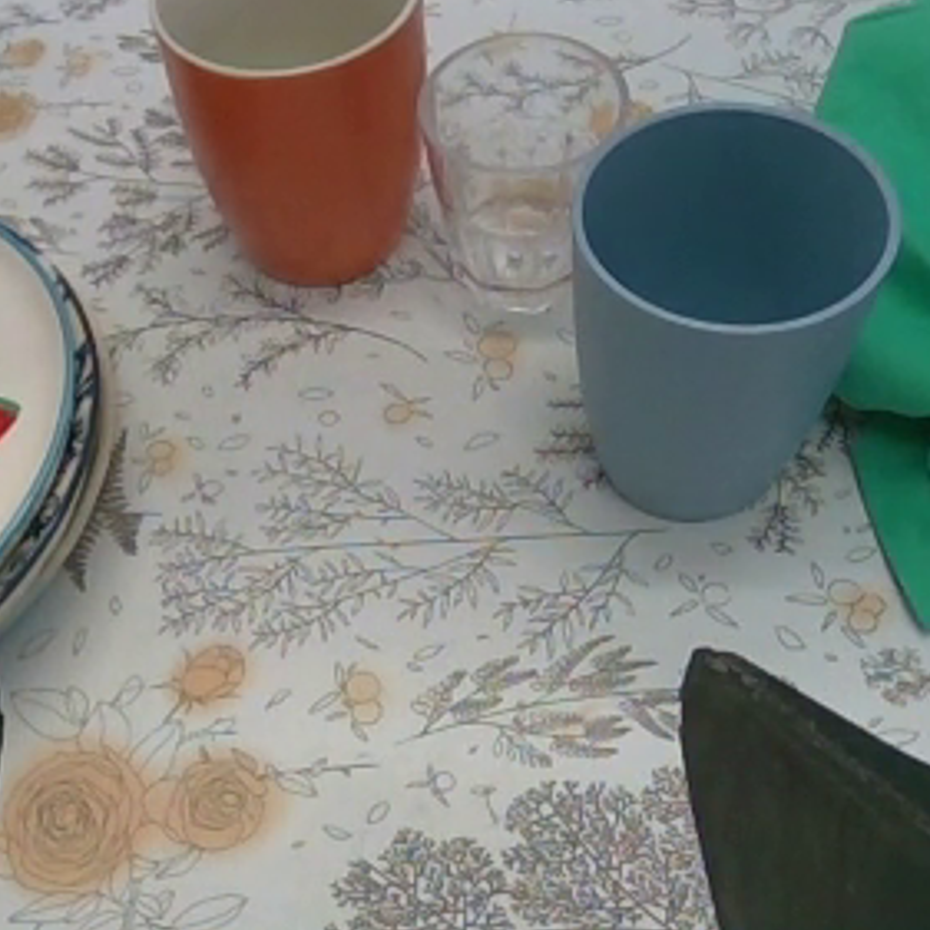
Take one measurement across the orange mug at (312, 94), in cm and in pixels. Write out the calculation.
True span ≈ 7.2 cm
Edge pixels: (173, 94), (415, 94)
Apparent span = 415 - 173 = 242 px
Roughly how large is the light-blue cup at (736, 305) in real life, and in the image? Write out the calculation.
True span ≈ 11.2 cm
Edge pixels: (736, 107), (736, 511)
Apparent span = 511 - 107 = 404 px
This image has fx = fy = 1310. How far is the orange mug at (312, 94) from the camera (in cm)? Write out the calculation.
Depth = focal length × true span / apparent span = 1310 × 7.2 / 242 = 39.0 cm
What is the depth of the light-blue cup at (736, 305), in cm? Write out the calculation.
Depth = focal length × true span / apparent span = 1310 × 11.2 / 404 = 36.3 cm
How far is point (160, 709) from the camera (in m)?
0.38
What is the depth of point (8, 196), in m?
0.50
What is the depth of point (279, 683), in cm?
37.7
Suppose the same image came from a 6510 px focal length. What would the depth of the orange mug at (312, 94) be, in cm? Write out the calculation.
Depth = focal length × true span / apparent span = 6510 × 7.2 / 242 = 193.7 cm
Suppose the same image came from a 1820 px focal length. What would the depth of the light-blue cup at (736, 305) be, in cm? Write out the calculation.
Depth = focal length × true span / apparent span = 1820 × 11.2 / 404 = 50.5 cm
